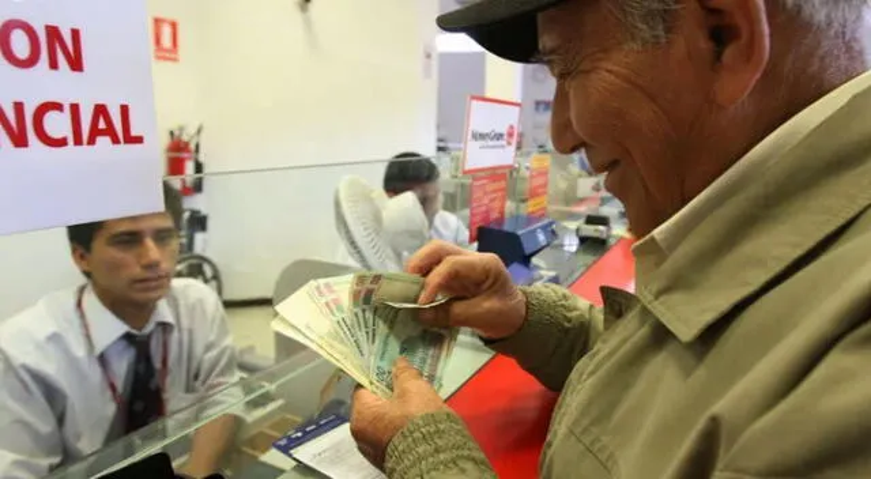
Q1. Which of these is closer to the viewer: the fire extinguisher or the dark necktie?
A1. The nearer one is the dark necktie.

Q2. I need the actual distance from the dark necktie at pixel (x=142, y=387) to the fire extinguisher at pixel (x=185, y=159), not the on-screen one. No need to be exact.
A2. That's roughly 8 feet.

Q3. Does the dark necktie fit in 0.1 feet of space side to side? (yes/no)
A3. no

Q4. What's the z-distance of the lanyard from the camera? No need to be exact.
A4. Close to 6 feet.

